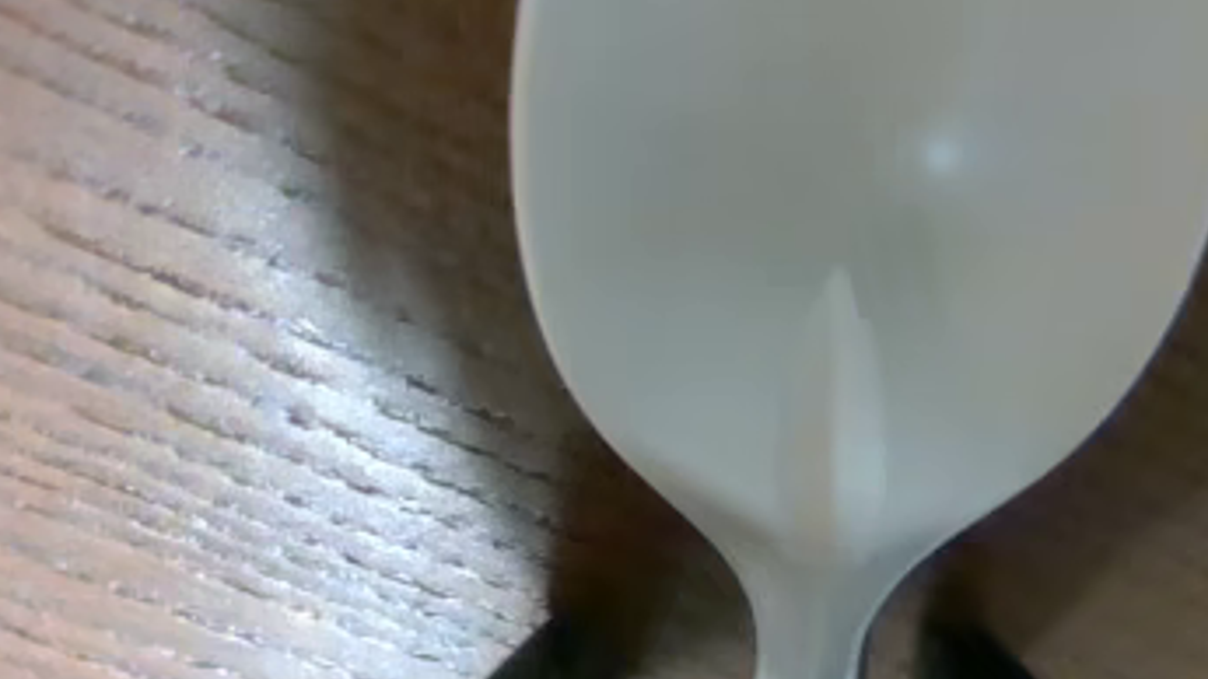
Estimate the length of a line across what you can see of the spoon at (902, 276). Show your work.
Real size ~ 4.0 cm
Opposite edges: (530, 276), (1188, 276)
Apparent size = 1188 - 530 = 658 px
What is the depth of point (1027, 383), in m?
0.073
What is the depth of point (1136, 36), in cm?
6.3
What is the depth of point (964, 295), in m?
0.070
